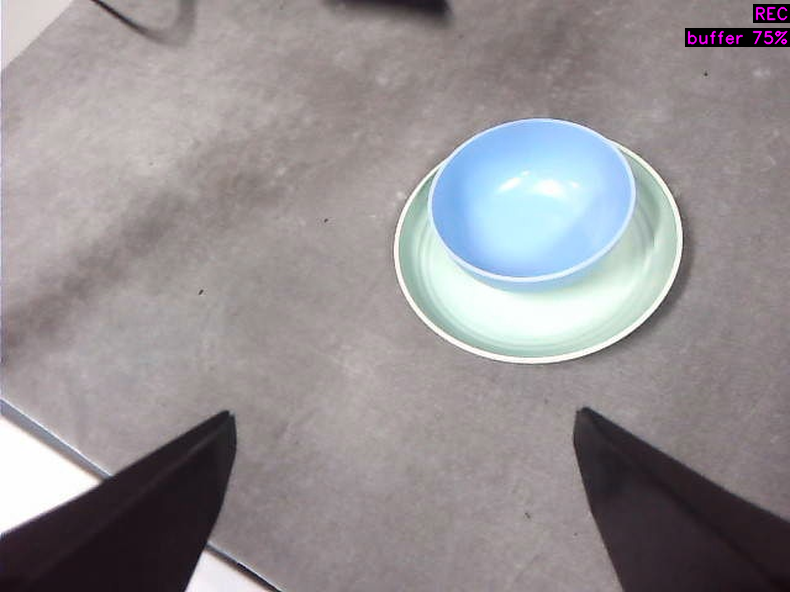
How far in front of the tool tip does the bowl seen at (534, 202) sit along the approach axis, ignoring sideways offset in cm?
33.2cm.
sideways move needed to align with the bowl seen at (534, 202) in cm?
Right: 10.3cm.
